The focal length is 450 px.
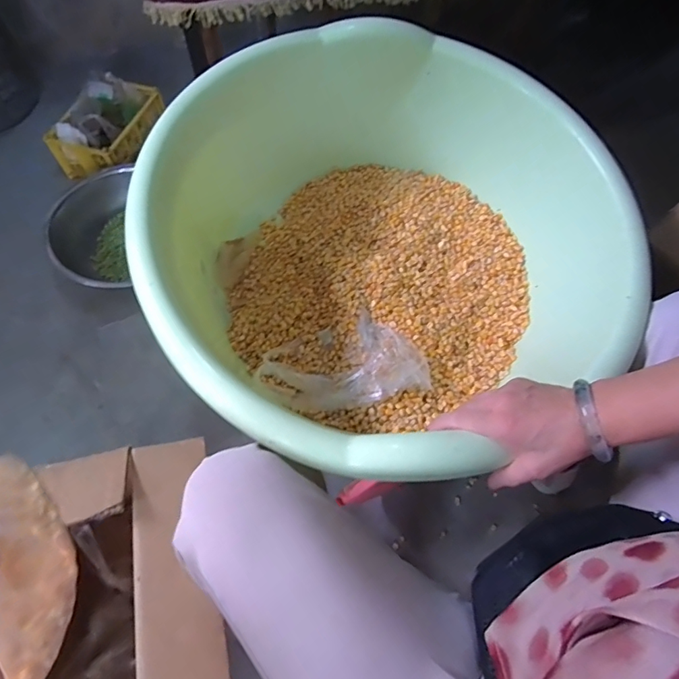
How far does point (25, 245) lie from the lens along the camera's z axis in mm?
1139

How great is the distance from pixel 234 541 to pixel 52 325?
0.854 metres

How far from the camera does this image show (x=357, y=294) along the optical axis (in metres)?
0.639

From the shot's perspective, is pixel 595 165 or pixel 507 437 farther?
pixel 595 165

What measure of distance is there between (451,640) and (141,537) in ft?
1.102

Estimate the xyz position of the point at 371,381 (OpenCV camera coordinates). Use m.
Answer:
(0.041, 0.053, 0.569)

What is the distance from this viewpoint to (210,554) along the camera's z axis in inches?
13.85

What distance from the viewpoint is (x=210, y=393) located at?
412mm

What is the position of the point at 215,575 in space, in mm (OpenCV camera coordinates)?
(-96, 181, 349)

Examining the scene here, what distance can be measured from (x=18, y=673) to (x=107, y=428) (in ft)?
1.955

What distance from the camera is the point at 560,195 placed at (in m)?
0.604

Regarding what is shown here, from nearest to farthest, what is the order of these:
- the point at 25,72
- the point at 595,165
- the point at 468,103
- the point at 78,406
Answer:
the point at 595,165
the point at 468,103
the point at 78,406
the point at 25,72

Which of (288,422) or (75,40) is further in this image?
(75,40)

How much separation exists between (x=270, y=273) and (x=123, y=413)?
45.0cm

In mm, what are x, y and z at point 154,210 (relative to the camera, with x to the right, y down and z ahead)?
(-192, -135, 458)

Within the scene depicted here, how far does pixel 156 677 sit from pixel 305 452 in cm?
27.7

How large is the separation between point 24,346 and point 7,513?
0.756 metres

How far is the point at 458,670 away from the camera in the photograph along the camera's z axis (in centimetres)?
33.7

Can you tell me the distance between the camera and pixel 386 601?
0.354 metres

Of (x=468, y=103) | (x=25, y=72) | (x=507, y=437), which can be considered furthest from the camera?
(x=25, y=72)

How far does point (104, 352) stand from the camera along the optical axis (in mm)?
929

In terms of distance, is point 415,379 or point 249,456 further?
point 415,379

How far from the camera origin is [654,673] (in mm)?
193
